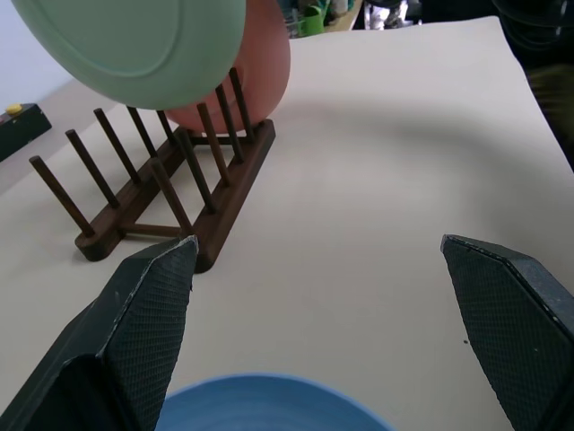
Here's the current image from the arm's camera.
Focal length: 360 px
From the lens, the pink plate at 270,63 is about 32.4 cm away.
Along the camera's viewing axis, the point at 288,170 is 36.2 cm out.
Seen from the camera, the green plate at 153,46 lies at a depth of 24.6 cm.
Depth-wise, of the point at 327,227 and the point at 183,330, the nearer is the point at 183,330.
The camera's distance to the point at 57,279 comes out to 29.7 cm.
The Euclidean distance from the point at 183,330 to the green plate at 153,46 measures 22.8 cm.
Seen from the camera, the point at 138,211 lies at a depth of 34.2 cm.
